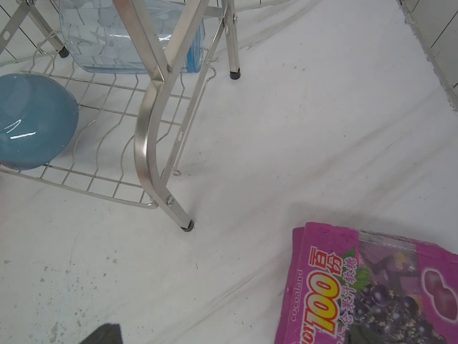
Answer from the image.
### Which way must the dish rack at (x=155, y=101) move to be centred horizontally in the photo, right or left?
right

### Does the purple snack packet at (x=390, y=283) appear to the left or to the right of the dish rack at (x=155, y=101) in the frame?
right

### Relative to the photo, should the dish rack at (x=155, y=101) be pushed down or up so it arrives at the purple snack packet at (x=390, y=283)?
down

